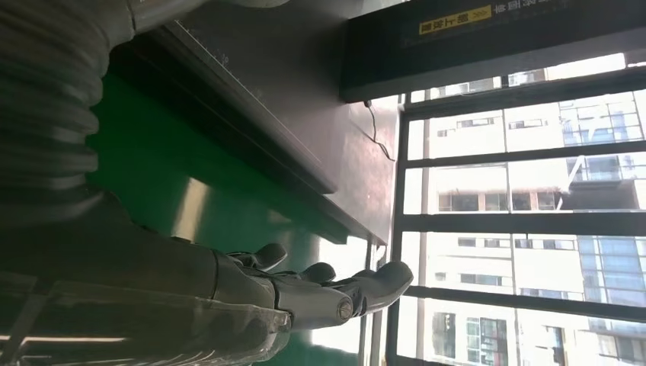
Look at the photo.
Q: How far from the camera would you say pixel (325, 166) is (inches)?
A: 17.3 in
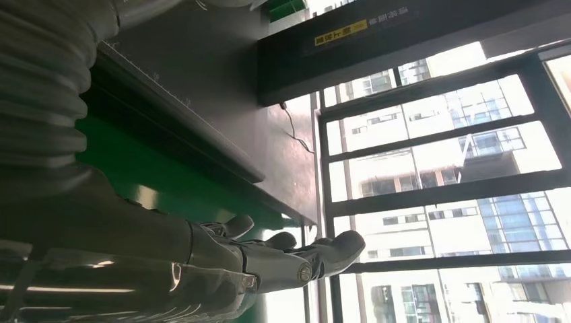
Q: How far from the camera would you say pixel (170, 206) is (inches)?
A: 16.2 in
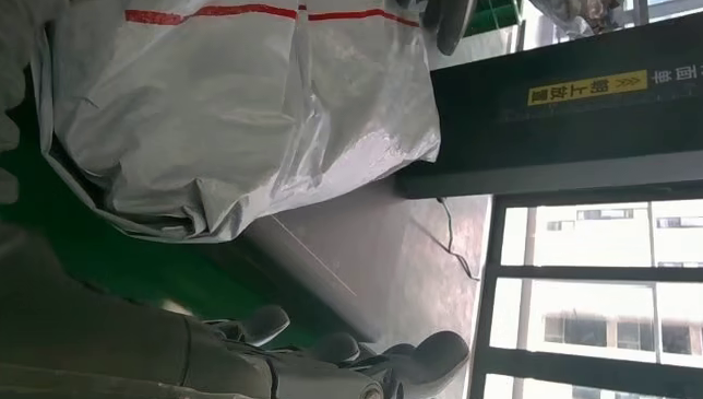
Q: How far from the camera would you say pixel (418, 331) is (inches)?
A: 22.1 in
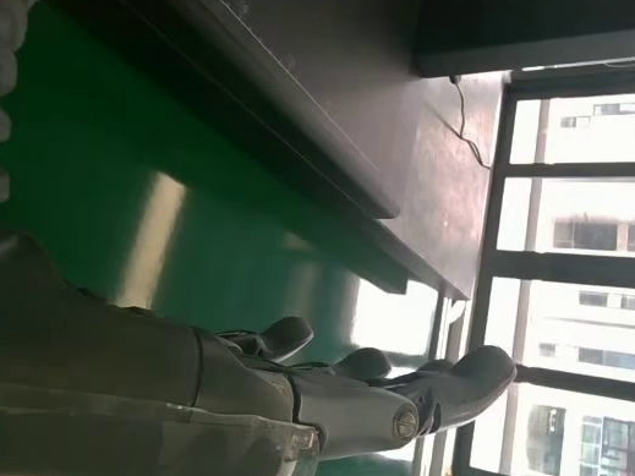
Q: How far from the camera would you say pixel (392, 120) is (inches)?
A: 18.0 in
